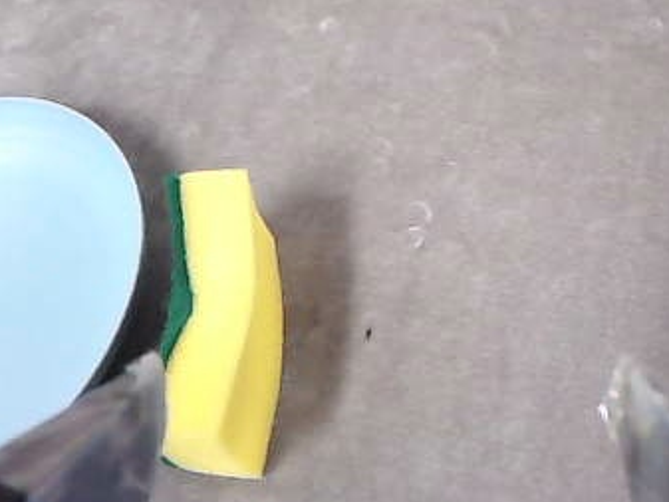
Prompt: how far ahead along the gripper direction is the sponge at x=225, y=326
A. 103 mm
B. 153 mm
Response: B.

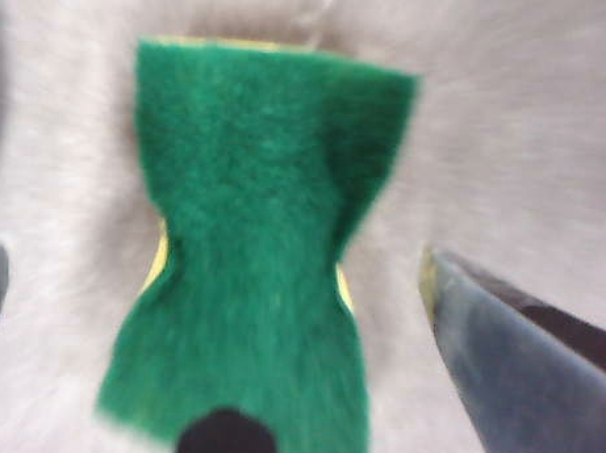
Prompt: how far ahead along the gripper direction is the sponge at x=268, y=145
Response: 13 mm

